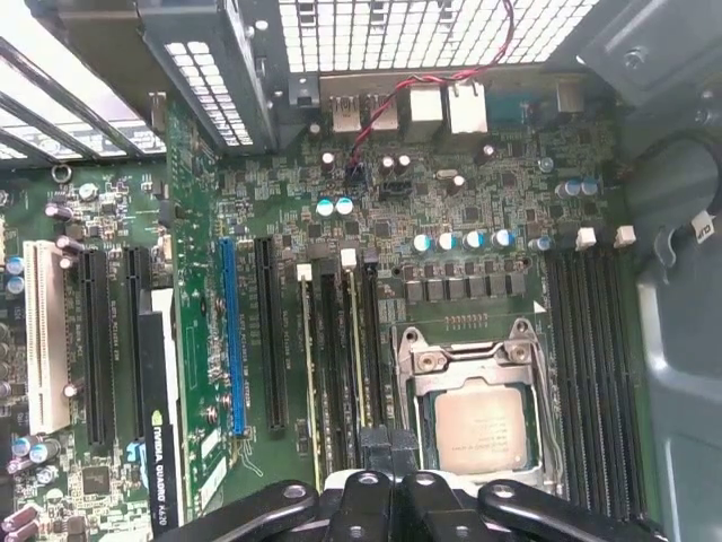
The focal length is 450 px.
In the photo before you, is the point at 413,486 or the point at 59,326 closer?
the point at 413,486

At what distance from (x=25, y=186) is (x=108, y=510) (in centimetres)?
16.0

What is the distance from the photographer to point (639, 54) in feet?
0.532

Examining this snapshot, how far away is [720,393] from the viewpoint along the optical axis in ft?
0.616

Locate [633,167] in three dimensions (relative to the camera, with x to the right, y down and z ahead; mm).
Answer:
(136, -54, 219)

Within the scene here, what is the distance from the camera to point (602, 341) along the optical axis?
224 millimetres

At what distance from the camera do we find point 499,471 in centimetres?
21.4

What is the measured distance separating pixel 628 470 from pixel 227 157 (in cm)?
25.3

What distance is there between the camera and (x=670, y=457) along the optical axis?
0.710 feet

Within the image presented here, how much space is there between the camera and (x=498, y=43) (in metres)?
0.177

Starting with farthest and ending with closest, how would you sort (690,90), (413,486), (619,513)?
(619,513)
(690,90)
(413,486)

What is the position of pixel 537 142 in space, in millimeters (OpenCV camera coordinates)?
(93, -70, 232)

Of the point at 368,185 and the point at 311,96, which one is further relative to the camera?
the point at 368,185

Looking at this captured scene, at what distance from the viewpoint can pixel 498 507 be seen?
99mm

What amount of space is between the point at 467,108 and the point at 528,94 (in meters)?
0.039

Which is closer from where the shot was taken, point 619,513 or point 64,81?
point 64,81

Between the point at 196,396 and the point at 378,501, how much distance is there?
0.082 meters

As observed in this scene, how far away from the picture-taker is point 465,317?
222 mm

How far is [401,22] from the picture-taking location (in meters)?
0.158

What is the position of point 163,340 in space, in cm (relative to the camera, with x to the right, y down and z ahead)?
(-6.4, 2.1, 14.6)

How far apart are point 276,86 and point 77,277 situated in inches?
5.14

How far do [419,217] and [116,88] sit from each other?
0.139 metres

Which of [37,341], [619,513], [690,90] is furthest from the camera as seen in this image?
[619,513]
